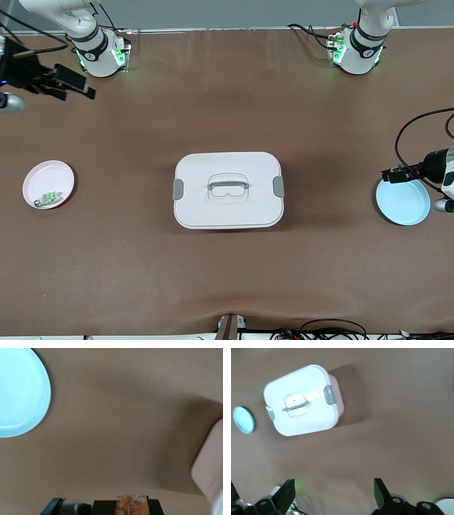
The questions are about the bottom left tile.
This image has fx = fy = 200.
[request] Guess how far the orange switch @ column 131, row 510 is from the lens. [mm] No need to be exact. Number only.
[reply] 130
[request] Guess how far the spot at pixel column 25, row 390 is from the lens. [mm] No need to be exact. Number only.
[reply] 366
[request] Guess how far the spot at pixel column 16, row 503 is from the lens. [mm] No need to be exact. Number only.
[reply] 459
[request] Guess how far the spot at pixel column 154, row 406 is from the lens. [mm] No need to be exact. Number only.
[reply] 427
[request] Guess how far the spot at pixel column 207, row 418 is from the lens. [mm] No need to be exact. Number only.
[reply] 461
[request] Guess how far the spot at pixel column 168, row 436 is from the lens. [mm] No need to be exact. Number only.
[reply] 463
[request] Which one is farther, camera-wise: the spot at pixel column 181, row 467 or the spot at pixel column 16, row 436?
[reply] spot at pixel column 181, row 467
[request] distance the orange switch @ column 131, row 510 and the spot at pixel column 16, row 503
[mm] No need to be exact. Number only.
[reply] 420
